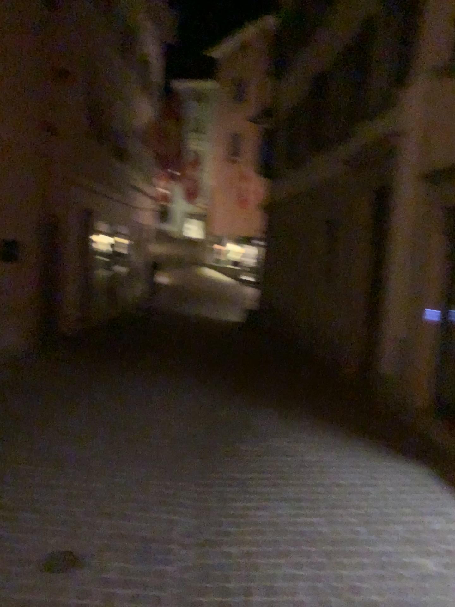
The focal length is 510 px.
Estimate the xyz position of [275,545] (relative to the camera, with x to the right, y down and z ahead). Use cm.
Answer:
(27, 140, 286)

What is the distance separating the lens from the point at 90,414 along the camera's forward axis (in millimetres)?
4902

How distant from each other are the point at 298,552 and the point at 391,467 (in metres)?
1.45

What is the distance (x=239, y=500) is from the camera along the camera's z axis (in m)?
3.38

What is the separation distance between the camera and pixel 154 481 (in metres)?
3.62

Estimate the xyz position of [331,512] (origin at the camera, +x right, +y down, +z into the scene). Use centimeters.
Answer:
(67, 136, 322)

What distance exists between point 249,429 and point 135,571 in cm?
233

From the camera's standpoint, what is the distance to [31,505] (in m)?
3.16

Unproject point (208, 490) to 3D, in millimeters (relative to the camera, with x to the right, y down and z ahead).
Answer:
(-125, 1340, 3512)

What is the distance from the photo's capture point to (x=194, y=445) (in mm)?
4344

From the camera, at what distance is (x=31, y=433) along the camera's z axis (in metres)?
4.34

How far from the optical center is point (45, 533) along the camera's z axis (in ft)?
9.37

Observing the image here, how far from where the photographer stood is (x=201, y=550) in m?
2.80

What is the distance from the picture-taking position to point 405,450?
430cm
